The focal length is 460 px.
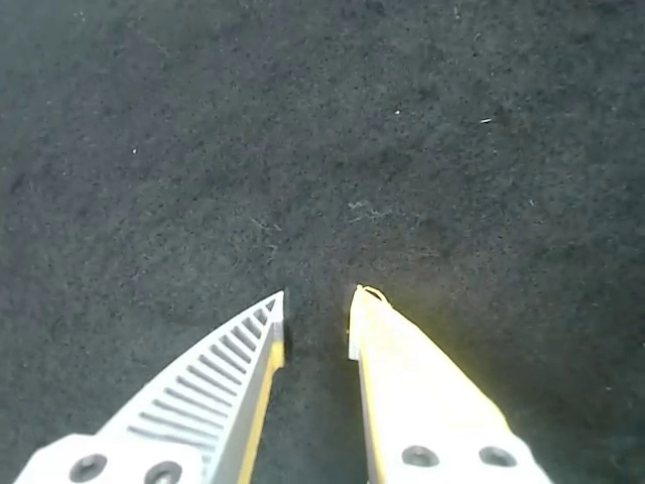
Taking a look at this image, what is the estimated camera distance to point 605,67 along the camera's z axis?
144 mm

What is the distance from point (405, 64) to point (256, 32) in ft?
0.17

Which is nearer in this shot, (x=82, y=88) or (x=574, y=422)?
(x=574, y=422)

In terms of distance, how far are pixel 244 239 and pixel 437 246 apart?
63 mm

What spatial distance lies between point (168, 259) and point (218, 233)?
1.9cm

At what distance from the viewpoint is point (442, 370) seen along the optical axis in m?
0.10

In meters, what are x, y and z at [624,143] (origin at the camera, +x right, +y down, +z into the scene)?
(0.095, -0.028, 0.140)

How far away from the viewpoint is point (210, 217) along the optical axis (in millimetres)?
155

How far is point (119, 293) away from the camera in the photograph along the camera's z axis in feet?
0.52

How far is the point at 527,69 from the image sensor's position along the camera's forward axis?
147mm

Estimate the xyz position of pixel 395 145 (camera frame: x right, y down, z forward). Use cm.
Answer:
(2.7, -2.9, 14.9)

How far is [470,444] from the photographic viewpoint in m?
0.07

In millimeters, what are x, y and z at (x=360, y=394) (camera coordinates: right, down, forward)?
(15, 48, 140)

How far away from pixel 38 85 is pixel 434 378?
17.1 centimetres

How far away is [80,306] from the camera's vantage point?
0.16m

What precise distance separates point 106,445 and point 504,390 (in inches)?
4.28

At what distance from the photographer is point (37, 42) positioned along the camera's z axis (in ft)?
0.57

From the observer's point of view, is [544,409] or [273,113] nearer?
[544,409]

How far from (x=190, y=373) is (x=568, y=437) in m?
0.11

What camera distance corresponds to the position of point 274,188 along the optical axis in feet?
0.50

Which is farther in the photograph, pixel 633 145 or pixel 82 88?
pixel 82 88
